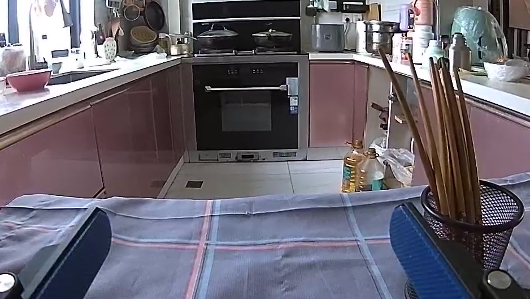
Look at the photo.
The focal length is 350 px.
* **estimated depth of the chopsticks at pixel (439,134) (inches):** 10.9
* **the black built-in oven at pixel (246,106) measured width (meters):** 0.778
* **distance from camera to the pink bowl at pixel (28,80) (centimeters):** 98.5
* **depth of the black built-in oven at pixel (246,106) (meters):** 2.525
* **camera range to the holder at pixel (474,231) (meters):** 0.191
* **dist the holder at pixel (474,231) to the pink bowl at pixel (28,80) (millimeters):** 1206
